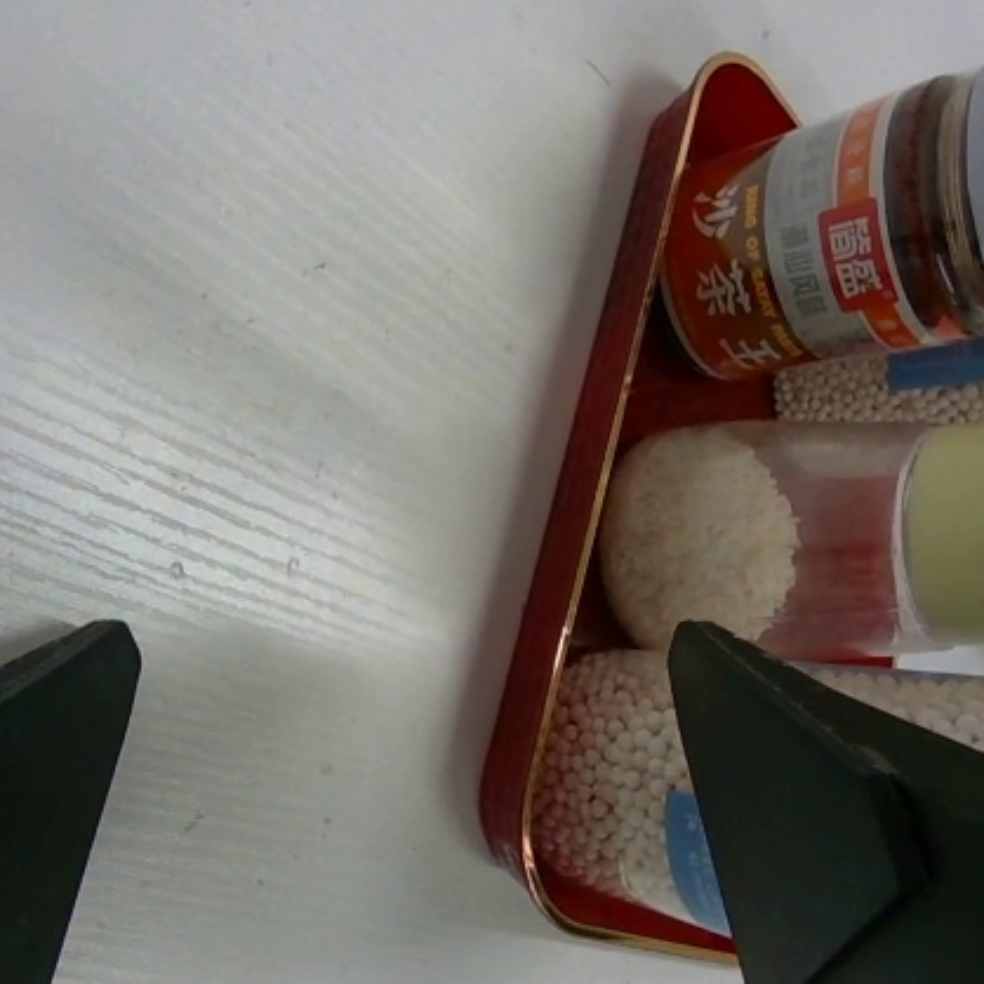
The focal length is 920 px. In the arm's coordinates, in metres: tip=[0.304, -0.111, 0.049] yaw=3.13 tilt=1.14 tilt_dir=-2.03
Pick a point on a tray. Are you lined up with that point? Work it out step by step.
Tray: at (740, 109)
Where the gripper would land if lowered straight down: (271, 639)
Error right in the picture ≈ 0.147 m
Error up in the picture ≈ 0.153 m
Picture right, in the arm's axes = (cos(yaw), sin(yaw)) = (cos(3.13), sin(3.13)) = (-1.000, 0.012)
Picture up, in the arm's axes = (-sin(yaw), cos(yaw)) = (-0.012, -1.000)
Move = error right · picture right + error up · picture up = 0.147 · (-1.000, 0.012) + 0.153 · (-0.012, -1.000) = (-0.149, -0.151) m
Goal = tip + move = (0.304, -0.111) + (-0.149, -0.151) = (0.155, -0.262) m
Length of the move = √((-0.149)² + (-0.151)²) = 0.212 m
Lined up (within 0.02 m)? 0.212 ≥ 0.02, so no
